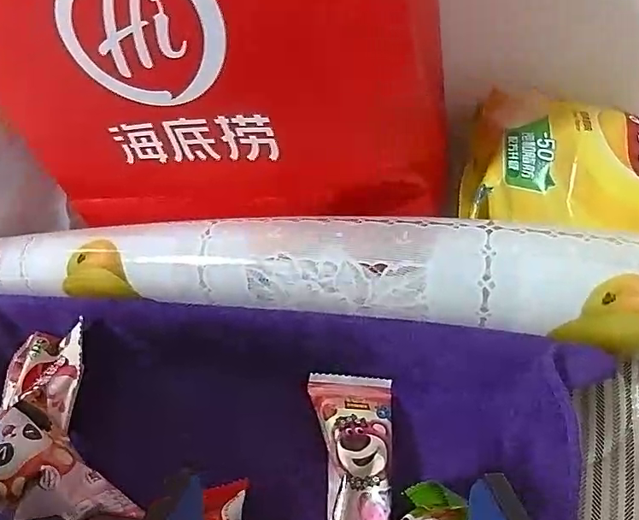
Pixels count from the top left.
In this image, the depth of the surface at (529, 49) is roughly 28.7 centimeters.
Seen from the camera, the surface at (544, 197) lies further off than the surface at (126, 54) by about 3.2 centimeters.
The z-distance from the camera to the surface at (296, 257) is 22.4 centimeters.
